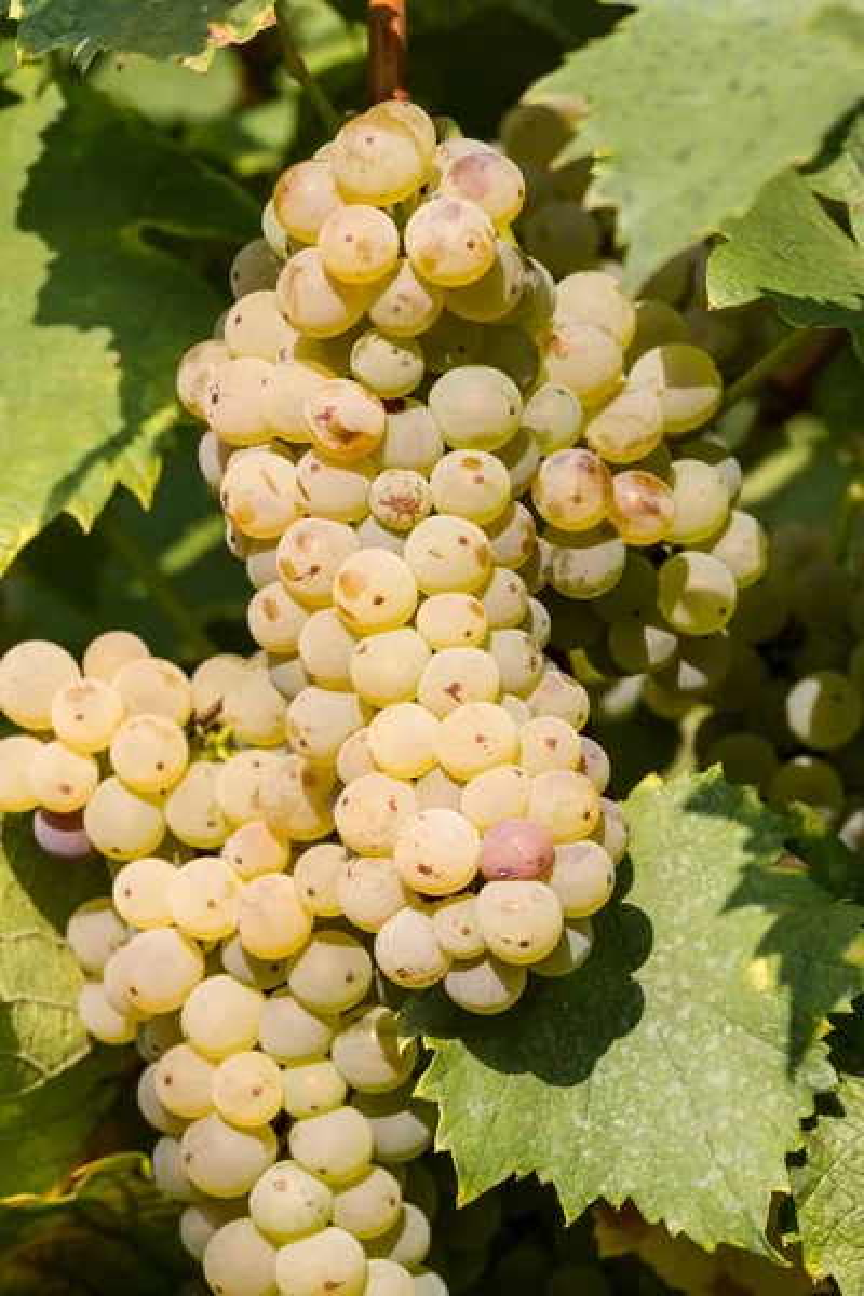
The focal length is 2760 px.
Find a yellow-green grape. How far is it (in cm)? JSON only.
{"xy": [679, 385], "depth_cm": 43.3}
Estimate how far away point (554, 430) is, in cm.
41.8
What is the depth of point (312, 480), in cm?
40.8
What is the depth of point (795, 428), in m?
0.568
